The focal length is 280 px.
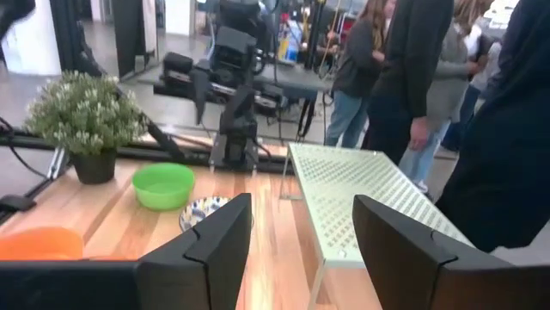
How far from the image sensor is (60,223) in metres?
0.47

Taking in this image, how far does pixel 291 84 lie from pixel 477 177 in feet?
2.54

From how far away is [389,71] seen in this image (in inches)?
51.46

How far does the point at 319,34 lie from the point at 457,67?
1.20 metres

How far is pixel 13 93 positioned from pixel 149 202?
3455 millimetres

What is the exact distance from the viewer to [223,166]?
0.71 metres

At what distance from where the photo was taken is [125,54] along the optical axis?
12.383 feet

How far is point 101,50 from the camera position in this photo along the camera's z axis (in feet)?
12.29

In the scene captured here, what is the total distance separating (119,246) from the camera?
44.8cm

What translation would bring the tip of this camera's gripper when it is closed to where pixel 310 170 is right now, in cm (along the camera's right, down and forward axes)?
(5.1, 0.3, 38.7)

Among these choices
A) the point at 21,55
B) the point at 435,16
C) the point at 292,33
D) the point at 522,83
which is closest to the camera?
the point at 522,83

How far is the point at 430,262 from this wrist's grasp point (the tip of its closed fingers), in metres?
0.05

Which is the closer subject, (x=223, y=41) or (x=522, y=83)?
(x=223, y=41)

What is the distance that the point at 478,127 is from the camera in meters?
0.91

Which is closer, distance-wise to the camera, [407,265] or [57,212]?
[407,265]

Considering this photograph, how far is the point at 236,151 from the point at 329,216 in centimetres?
38.3

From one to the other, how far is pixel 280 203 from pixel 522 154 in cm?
73.1

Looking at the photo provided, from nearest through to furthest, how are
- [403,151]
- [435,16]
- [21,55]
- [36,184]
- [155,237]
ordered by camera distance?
[155,237] < [36,184] < [435,16] < [403,151] < [21,55]

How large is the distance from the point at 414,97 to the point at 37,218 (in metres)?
1.32

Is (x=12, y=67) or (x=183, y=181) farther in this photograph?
(x=12, y=67)

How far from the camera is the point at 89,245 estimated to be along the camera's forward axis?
43.8 cm

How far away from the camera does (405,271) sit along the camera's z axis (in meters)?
0.07

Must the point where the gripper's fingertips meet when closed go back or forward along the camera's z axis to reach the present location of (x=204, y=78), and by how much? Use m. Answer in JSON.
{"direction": "forward", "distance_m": 0.302}

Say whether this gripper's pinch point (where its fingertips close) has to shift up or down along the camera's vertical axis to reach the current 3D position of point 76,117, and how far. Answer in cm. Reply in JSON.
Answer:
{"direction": "up", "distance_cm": 8.8}

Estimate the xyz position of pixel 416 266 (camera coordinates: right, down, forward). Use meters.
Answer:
(0.034, 0.026, 0.066)

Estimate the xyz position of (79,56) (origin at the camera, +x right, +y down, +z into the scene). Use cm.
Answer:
(-40.6, -21.0, 57.0)

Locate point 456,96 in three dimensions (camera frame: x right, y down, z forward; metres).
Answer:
(1.411, -0.477, 2.162)
